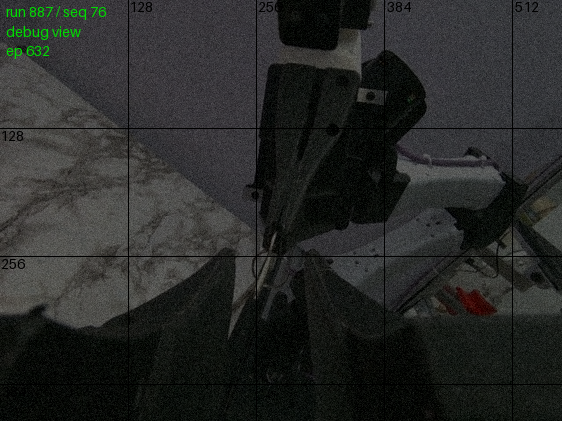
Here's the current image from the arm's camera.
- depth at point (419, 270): 0.79 metres.
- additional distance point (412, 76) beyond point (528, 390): 0.25 metres.
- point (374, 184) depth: 0.33 metres.
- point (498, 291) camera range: 1.34 metres.
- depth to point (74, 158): 0.58 metres.
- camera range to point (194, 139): 0.77 metres.
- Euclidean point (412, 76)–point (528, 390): 0.29 metres.
